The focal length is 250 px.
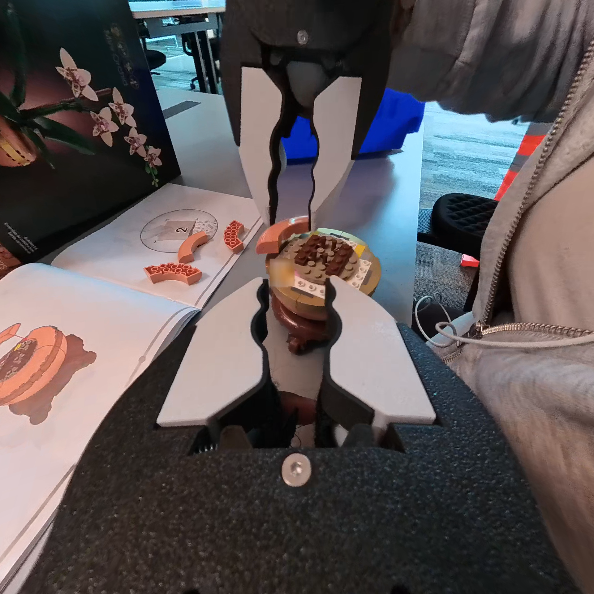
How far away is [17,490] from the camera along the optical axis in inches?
5.57

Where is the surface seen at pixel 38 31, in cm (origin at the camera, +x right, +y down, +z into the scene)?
(-21.7, -22.3, 21.0)

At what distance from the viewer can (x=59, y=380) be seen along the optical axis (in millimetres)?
178

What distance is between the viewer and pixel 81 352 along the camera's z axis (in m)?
0.188

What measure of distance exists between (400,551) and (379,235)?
0.997ft

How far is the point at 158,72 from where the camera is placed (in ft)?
11.855

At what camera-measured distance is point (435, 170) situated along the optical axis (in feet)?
6.430

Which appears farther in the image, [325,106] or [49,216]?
[49,216]

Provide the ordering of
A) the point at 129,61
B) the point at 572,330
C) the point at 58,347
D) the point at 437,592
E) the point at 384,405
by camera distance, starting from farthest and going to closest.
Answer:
the point at 129,61, the point at 58,347, the point at 572,330, the point at 384,405, the point at 437,592

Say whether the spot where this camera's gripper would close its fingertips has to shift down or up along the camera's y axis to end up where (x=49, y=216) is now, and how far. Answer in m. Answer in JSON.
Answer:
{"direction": "up", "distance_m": 0.075}

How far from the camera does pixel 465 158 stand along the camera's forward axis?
6.932ft

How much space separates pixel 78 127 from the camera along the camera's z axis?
256mm

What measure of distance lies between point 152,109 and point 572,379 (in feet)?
1.487

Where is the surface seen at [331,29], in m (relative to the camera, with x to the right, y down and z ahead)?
(0.018, -0.138, 0.129)

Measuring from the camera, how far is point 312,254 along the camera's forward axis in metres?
0.175

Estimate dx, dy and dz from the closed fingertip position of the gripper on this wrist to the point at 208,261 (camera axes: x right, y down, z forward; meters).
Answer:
(-0.096, -0.029, 0.125)

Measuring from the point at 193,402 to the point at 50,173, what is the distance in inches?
12.65

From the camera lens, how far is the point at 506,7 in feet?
0.599

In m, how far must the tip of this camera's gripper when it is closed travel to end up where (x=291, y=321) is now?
0.047

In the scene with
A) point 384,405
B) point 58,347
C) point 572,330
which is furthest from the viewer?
point 58,347

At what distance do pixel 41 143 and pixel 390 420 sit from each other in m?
0.361

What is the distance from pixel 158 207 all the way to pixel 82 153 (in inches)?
3.46

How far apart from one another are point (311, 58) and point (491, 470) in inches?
7.94

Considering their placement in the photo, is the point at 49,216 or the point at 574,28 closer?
the point at 574,28

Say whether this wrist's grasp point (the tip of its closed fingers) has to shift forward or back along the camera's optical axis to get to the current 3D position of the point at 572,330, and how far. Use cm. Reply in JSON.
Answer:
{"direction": "back", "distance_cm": 4.8}

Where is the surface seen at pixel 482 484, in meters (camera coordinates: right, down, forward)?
(0.037, 0.038, 0.050)

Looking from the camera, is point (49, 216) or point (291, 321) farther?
point (49, 216)
